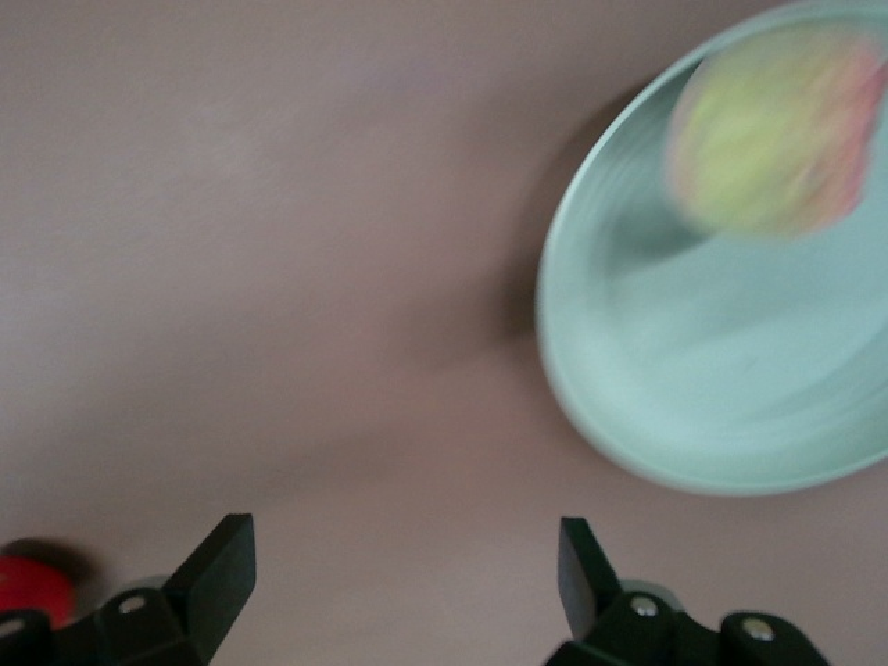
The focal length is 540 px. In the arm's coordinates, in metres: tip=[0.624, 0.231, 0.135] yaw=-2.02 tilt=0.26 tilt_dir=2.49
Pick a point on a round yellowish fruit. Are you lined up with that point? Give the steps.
Round yellowish fruit: pixel (770, 132)
Going straight down, the gripper lands at: (437, 355)
Offset right in the picture ~ 0.116 m
Offset up in the picture ~ 0.112 m
Picture right, in the arm's axes = (cos(yaw), sin(yaw)) = (cos(-2.02), sin(-2.02)) = (-0.434, -0.901)
Picture up, in the arm's axes = (-sin(yaw), cos(yaw)) = (0.901, -0.434)
Move = offset right * picture right + offset up * picture up = 0.116 * (-0.434, -0.901) + 0.112 * (0.901, -0.434) = (0.051, -0.153) m
New position = tip + move = (0.624, 0.231) + (0.051, -0.153) = (0.675, 0.078) m
Length of the move = sqrt(0.051**2 + (-0.153)**2) = 0.161 m
Lined up (within 0.02 m)? 0.161 >= 0.02, so no
